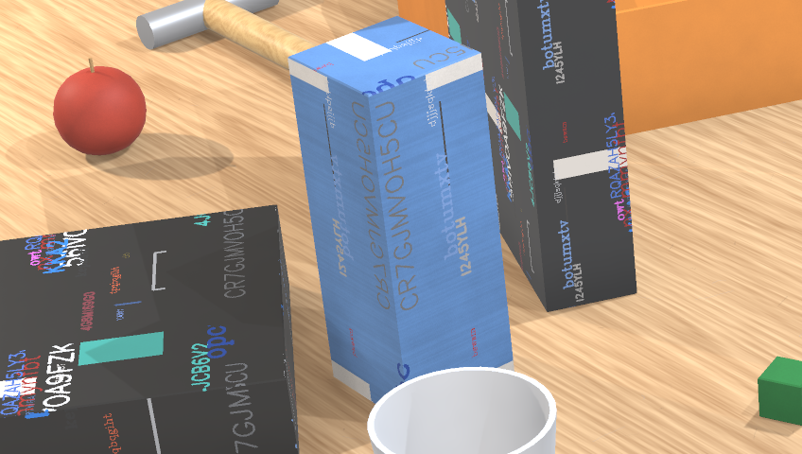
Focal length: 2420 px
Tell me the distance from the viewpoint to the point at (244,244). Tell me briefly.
About 1.39 metres from the camera.

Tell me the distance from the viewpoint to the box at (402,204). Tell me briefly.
About 1.24 metres from the camera.

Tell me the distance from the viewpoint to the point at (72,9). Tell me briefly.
About 1.89 metres from the camera.

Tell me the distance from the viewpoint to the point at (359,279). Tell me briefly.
About 1.28 metres from the camera.

